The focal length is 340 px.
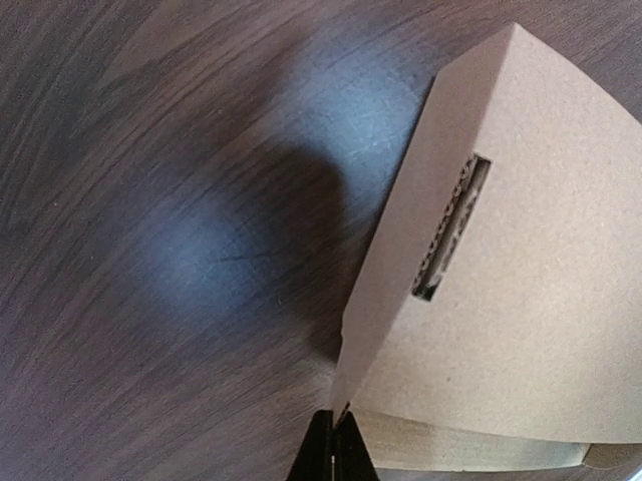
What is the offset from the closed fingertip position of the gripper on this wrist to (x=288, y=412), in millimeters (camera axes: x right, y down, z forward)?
(-18, 15, 38)

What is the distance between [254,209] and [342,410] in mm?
68

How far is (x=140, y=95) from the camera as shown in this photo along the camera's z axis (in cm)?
9.9

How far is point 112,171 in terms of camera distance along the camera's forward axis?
105mm

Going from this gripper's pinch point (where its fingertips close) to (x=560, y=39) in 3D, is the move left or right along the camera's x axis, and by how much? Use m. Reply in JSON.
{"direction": "right", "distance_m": 0.091}

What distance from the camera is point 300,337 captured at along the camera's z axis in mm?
122

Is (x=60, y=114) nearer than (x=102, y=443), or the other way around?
(x=60, y=114)

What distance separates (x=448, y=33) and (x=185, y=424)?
0.636 feet

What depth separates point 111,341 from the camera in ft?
0.402

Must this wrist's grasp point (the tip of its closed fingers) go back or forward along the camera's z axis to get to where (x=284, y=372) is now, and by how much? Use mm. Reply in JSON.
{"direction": "forward", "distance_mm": 32}

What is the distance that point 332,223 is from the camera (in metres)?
0.111

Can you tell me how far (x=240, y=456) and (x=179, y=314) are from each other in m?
0.079

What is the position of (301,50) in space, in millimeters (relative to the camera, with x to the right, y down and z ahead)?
(-9, -65, 96)

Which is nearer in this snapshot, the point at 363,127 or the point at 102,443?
the point at 363,127

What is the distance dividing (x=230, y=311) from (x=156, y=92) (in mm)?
84

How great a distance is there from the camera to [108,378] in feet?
0.418

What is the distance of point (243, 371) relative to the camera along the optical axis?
0.411 feet

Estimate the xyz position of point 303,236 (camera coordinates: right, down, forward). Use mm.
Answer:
(-9, -5, 112)

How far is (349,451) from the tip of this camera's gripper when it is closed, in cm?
2.6

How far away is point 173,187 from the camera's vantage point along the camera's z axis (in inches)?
4.22

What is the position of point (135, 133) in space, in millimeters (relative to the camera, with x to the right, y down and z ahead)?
(-69, -42, 102)

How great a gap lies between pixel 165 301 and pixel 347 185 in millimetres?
80

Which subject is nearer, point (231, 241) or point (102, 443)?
point (231, 241)

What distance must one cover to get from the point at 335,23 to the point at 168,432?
0.611 feet

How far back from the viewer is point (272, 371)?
0.125 m
